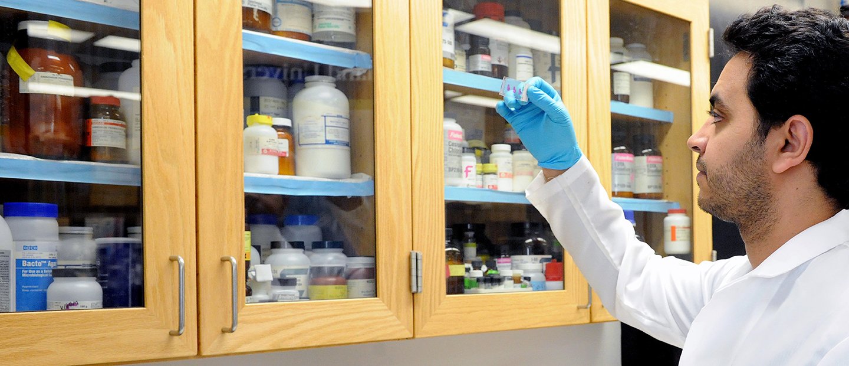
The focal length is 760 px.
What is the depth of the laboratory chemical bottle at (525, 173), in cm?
193.7
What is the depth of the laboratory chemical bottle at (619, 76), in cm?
214.8
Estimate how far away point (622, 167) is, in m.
2.164
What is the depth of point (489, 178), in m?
1.872
